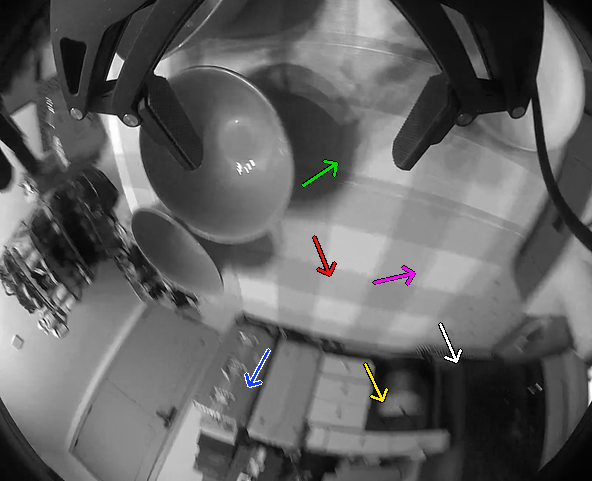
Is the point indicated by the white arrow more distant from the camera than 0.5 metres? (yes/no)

yes

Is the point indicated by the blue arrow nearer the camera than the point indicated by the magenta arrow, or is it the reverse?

point indicated by the magenta arrow

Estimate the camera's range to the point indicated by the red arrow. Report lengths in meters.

0.336

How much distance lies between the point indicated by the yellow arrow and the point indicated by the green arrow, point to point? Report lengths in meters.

1.544

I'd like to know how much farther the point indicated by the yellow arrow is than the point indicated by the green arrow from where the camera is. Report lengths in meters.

0.886

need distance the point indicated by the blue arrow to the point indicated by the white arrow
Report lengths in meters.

1.503

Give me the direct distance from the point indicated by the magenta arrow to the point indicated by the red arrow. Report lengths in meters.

0.126

